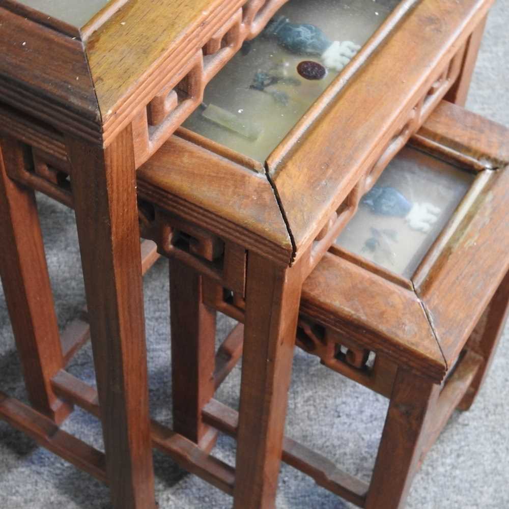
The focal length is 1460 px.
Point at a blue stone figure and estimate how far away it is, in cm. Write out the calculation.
Pixel: (298, 36)
Edges: (266, 26), (328, 47)
Apparent size = sqrt((328 - 266)**2 + (47 - 26)**2) = 65 px
True size ~ 5.4 cm
Depth = focal length * true size / apparent size = 1460 * 5.4 / 65 = 121.3 cm
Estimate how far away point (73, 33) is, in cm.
100.0
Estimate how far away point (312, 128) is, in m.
1.123
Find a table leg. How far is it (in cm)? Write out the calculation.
Pixel: (191, 354)
Edges: (185, 264), (203, 449)
Apparent size = sqrt((203 - 185)**2 + (449 - 264)**2) = 186 px
True size ~ 17.1 cm
Depth = focal length * true size / apparent size = 1460 * 17.1 / 186 = 134.2 cm
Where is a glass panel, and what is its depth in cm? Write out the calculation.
Pixel: (405, 211)
Edges: (364, 257), (447, 163)
Apparent size = sqrt((447 - 364)**2 + (257 - 163)**2) = 125 px
True size ~ 10.7 cm
Depth = focal length * true size / apparent size = 1460 * 10.7 / 125 = 125.0 cm
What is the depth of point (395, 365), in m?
1.172
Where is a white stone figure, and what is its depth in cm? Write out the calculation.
Pixel: (339, 54)
Edges: (323, 63), (358, 44)
Apparent size = sqrt((358 - 323)**2 + (63 - 44)**2) = 40 px
True size ~ 3.2 cm
Depth = focal length * true size / apparent size = 1460 * 3.2 / 40 = 116.8 cm
